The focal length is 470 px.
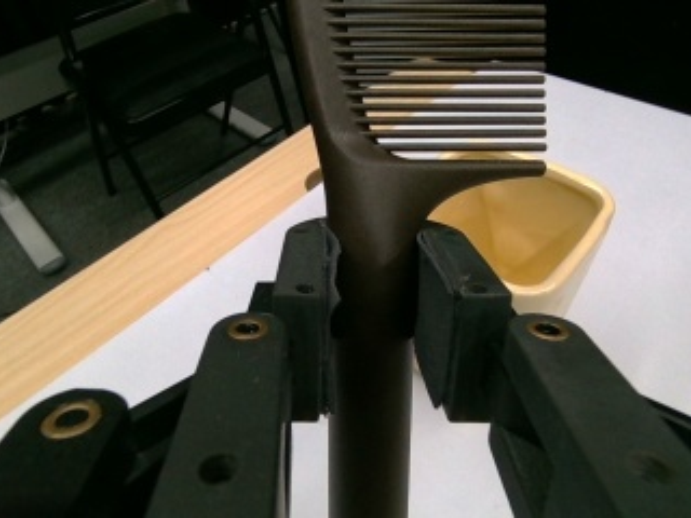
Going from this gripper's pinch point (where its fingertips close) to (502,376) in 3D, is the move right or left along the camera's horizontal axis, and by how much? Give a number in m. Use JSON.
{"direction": "right", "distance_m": 0.017}

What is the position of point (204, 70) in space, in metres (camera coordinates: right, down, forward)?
(-0.330, -0.440, 1.084)

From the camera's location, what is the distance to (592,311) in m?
0.298

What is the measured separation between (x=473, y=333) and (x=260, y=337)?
0.035 meters

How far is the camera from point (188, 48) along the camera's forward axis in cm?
114.1

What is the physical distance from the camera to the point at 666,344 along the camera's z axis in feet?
0.919

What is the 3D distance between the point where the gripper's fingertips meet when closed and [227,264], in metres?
0.253

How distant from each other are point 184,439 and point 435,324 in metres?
0.050

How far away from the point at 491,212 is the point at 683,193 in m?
0.207

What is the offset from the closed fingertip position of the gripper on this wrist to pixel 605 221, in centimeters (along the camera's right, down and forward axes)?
(10.1, -1.8, 8.6)

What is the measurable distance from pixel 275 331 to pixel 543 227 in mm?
211

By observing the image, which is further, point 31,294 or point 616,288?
point 31,294

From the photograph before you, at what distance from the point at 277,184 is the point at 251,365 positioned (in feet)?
1.276

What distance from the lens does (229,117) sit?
1685 millimetres

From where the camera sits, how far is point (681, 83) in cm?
91.9

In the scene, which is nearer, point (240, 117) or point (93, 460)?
point (93, 460)

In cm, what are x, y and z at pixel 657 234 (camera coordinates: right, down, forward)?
(22.5, -1.8, 33.9)

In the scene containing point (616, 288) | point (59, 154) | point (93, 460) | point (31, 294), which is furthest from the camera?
point (59, 154)

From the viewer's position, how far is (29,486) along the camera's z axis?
0.049m

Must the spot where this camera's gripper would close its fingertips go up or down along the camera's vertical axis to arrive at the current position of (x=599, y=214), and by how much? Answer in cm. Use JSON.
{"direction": "up", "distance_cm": 2.1}

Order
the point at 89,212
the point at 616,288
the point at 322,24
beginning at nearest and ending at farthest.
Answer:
the point at 322,24 < the point at 616,288 < the point at 89,212

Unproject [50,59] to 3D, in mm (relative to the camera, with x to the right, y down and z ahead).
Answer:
(-871, -590, 1362)

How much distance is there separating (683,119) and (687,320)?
0.776 ft

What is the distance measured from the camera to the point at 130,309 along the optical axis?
1.150 ft

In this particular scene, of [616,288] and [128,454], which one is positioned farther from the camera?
[616,288]

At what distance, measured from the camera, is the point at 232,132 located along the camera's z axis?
5.504ft

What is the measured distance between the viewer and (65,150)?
1.694 m
